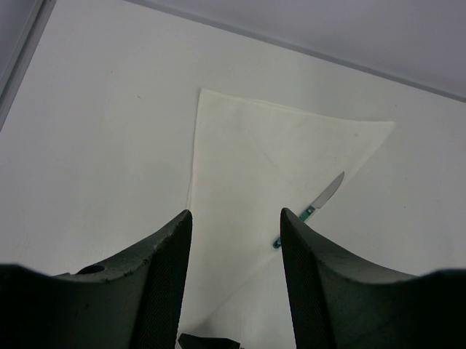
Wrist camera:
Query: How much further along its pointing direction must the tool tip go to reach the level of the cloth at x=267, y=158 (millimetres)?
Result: 313 millimetres.
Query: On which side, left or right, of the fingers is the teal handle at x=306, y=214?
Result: Right.
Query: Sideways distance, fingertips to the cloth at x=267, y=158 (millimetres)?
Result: 63 millimetres right.
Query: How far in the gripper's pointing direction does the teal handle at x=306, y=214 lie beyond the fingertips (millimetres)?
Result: 218 millimetres.
